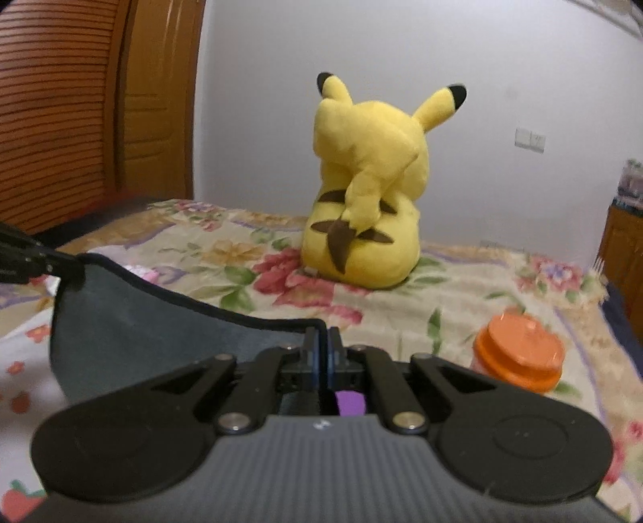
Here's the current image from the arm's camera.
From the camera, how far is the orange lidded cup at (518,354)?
Approximately 16.9 centimeters.
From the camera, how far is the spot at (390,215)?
Approximately 54.0 centimeters.
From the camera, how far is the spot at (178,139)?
Approximately 158.9 centimeters.
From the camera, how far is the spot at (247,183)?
Approximately 174.0 centimeters.
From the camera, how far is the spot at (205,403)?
Approximately 6.4 centimeters.
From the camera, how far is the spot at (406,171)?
Approximately 52.1 centimeters.
